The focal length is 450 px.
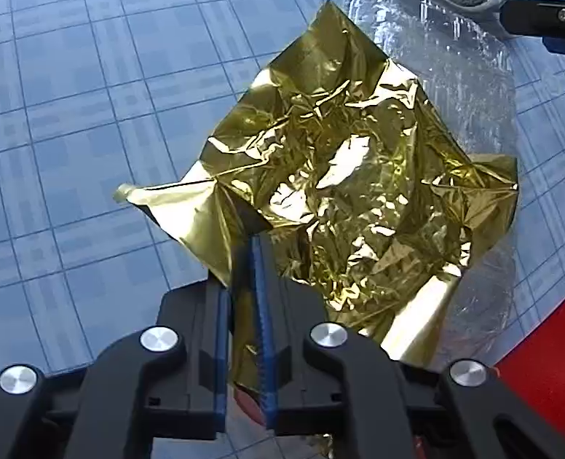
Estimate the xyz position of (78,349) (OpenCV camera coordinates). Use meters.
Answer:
(-0.071, 0.046, 0.145)

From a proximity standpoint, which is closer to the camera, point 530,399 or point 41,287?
point 41,287

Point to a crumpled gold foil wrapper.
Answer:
[346, 176]

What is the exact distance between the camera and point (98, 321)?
14.9 cm

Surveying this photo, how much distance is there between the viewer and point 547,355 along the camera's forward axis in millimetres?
219

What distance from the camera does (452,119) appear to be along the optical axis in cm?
19.3

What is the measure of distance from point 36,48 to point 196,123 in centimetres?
7.8

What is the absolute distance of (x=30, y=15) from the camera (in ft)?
0.522

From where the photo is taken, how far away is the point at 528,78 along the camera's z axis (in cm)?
26.2

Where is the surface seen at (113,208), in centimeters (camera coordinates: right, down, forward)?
(-6.2, -0.6, 15.9)

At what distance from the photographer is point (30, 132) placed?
0.152 meters

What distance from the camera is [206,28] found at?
18.7 cm

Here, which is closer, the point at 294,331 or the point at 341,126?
the point at 294,331

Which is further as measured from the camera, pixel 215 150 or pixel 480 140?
pixel 480 140

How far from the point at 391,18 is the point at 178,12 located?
0.337 ft

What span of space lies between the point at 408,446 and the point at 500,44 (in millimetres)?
238

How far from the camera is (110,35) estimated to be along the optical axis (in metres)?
0.171

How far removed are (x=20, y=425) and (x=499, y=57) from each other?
25.9cm
